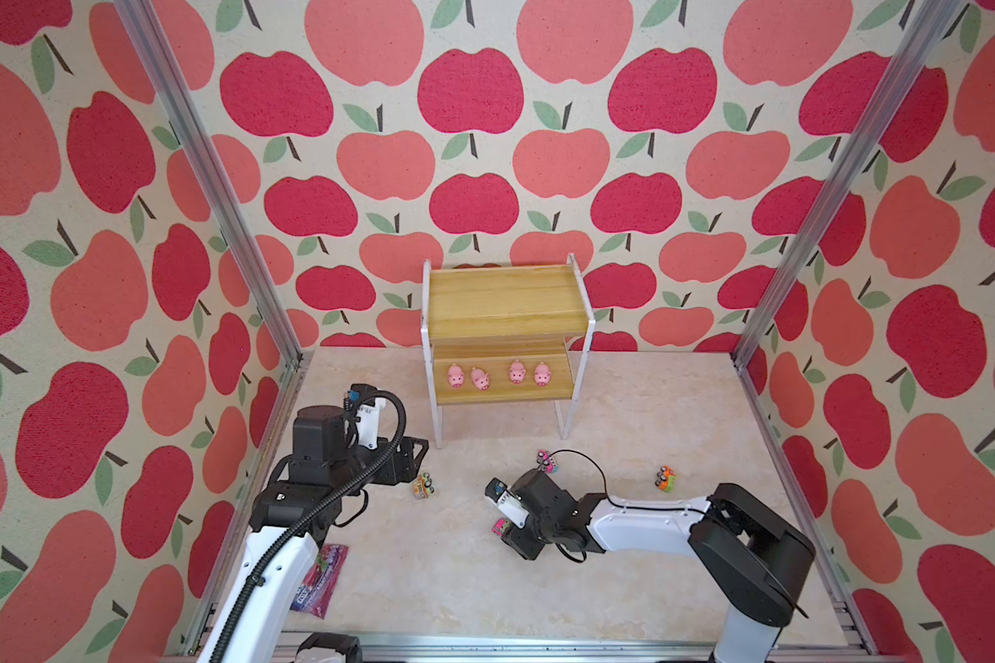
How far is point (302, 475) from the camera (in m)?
0.567
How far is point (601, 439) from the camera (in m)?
1.069
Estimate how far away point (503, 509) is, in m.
0.836
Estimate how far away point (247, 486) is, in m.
1.048
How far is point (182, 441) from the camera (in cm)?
84.2
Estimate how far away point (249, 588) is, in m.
0.452
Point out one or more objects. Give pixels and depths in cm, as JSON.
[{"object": "pink toy pig", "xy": [480, 379], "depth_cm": 93.6}, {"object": "pink toy pig front", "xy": [542, 373], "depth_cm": 95.0}, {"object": "pink toy pig", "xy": [455, 376], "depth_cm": 94.3}, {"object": "wooden two-tier shelf white frame", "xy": [493, 334], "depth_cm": 80.2}]
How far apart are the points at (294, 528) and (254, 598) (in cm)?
7.3
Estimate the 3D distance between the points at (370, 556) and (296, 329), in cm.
63.8
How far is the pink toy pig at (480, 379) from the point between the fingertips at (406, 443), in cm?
23.2
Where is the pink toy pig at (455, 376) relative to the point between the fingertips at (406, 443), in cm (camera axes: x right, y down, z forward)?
6.8, -11.9, 17.2
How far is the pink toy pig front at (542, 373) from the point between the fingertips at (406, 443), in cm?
32.7
